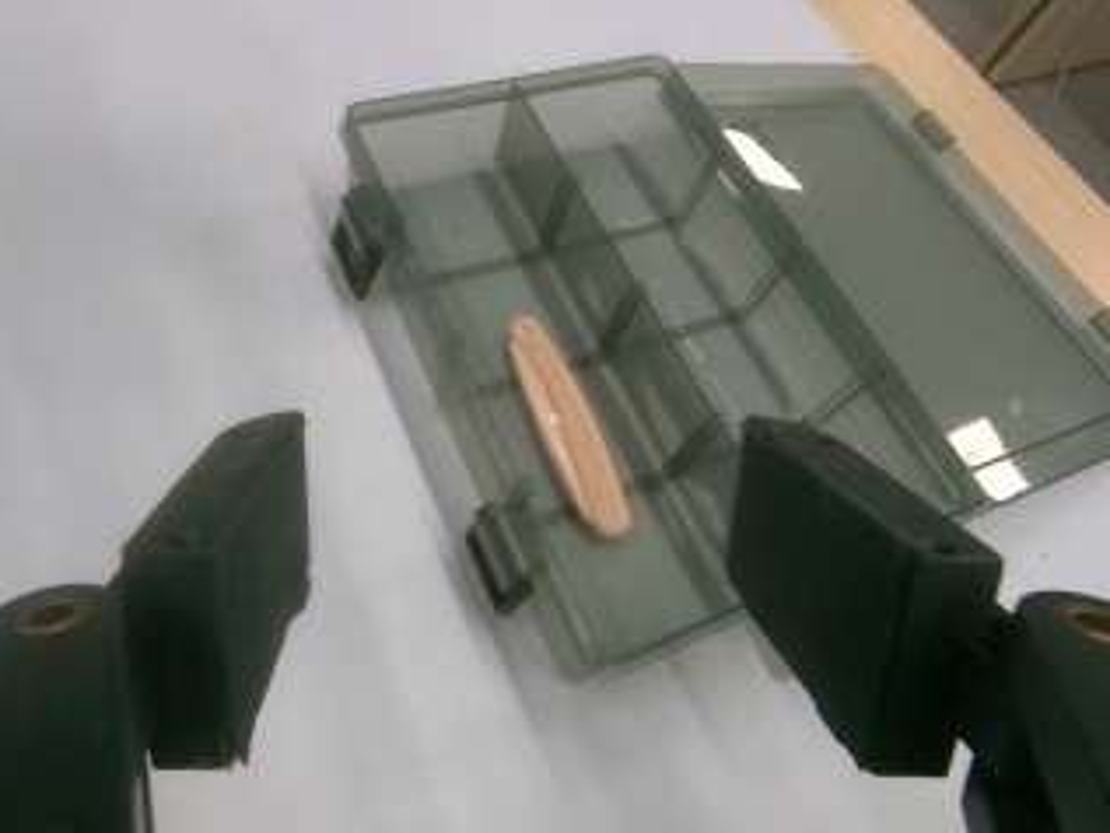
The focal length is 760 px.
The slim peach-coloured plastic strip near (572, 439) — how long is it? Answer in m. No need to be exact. Approximately 0.08 metres
